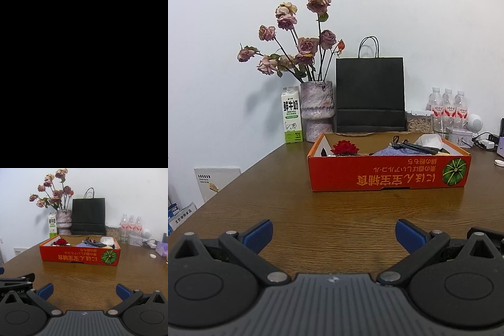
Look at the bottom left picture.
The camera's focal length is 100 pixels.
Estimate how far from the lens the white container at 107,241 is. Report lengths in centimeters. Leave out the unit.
46.6
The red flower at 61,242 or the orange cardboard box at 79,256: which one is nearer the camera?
orange cardboard box
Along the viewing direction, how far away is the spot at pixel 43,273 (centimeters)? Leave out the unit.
31.4
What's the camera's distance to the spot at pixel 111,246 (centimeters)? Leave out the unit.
46.9
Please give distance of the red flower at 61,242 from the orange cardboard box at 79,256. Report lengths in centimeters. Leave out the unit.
14.4
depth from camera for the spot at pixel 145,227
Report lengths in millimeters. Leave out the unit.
687
